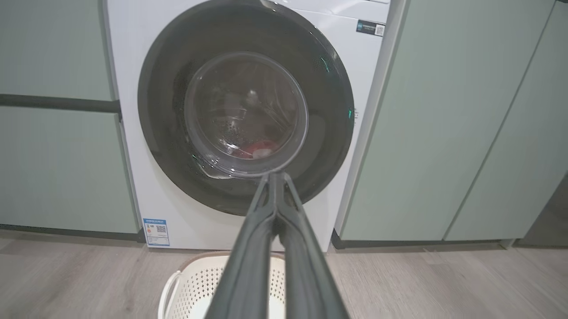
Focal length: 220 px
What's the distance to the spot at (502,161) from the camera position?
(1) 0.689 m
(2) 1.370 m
(1) 0.689 m
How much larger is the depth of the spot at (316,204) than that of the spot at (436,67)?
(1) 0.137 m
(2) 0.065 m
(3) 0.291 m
(1) 0.137 m
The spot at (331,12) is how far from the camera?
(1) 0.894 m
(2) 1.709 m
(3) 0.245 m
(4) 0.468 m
(4) 0.468 m
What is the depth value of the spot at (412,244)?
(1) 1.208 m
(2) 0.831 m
(2) 0.831 m
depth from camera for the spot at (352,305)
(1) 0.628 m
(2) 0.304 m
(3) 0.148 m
(1) 0.628 m
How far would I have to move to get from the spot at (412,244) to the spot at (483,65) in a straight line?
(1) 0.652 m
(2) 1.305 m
(1) 0.652 m
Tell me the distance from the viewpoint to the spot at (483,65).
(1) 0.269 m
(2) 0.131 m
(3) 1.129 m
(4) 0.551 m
(4) 0.551 m
